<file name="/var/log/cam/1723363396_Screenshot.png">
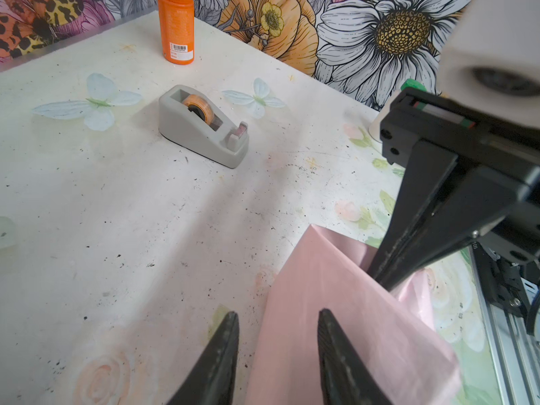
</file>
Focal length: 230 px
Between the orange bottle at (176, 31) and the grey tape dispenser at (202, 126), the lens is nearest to the grey tape dispenser.
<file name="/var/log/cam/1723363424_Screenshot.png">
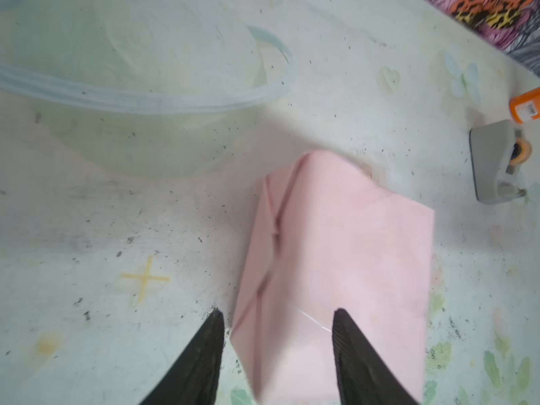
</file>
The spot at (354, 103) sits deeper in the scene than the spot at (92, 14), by 9 cm.
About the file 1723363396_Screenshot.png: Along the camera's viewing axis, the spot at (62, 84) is 32 cm out.
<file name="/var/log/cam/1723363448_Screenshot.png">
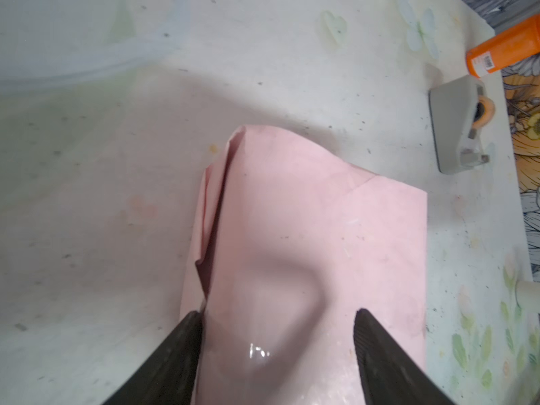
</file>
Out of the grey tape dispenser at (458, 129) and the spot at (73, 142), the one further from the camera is the grey tape dispenser at (458, 129).
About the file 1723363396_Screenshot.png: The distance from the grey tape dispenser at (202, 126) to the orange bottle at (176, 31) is 20 cm.
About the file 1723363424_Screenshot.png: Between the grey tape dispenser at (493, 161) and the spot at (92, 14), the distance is 52 cm.
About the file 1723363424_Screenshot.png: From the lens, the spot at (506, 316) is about 34 cm away.
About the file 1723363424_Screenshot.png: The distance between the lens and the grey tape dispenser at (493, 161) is 34 cm.
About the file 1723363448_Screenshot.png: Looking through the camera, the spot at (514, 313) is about 40 cm away.
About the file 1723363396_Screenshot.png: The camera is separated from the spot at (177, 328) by 21 cm.
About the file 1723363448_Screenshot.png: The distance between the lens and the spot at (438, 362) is 27 cm.
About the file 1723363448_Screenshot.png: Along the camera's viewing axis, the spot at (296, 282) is 10 cm out.
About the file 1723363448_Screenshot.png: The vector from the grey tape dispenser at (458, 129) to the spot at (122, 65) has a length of 38 cm.
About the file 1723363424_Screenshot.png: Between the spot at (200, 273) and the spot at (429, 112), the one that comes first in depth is the spot at (200, 273).
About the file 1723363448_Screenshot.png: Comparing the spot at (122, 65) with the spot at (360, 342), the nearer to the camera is the spot at (360, 342).
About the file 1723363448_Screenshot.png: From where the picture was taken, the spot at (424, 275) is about 14 cm away.
